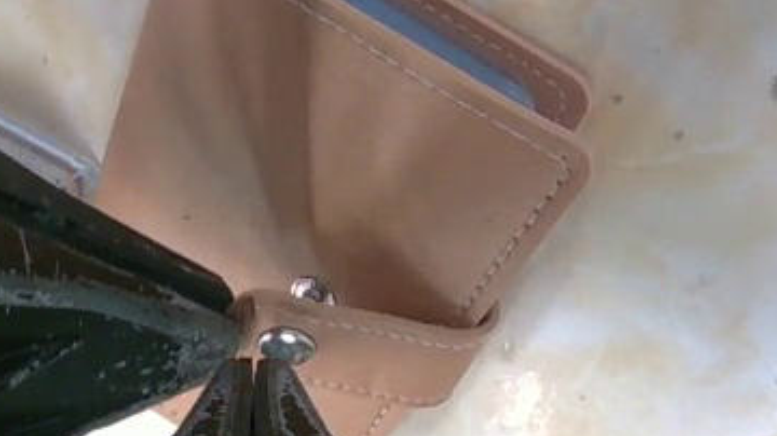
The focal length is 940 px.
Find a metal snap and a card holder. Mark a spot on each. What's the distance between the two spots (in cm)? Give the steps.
Metal snap: at (277, 342), depth ~ 15.2 cm
Card holder: at (346, 154), depth ~ 14.8 cm
Gap in the image plane ~ 3.2 cm
Depth gap = 15.2 - 14.8 = 0.4 cm
Straight-line distance = sqrt(gap in the image plane**2 + depth gap**2) = sqrt(3.2**2 + 0.4**2) = 3.2 cm
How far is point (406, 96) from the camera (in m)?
0.139
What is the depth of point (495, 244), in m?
0.145
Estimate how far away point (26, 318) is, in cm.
11.9
